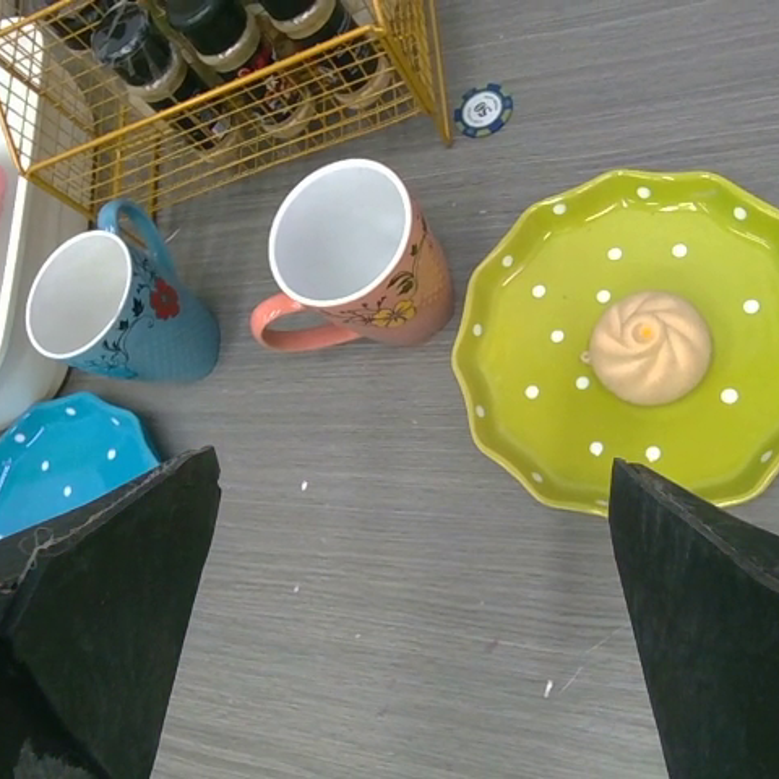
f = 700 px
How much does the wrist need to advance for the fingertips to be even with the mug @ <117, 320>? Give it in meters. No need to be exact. Roughly 0.20 meters.
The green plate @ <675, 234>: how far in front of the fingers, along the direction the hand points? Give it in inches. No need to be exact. Roughly 9 inches.
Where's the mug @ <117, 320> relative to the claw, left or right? Left.
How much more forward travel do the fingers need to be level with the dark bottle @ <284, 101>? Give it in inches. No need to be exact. Roughly 13 inches.
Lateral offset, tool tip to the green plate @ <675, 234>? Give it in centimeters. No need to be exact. 14 centimeters right.
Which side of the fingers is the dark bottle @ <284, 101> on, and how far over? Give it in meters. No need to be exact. 0.09 meters left.
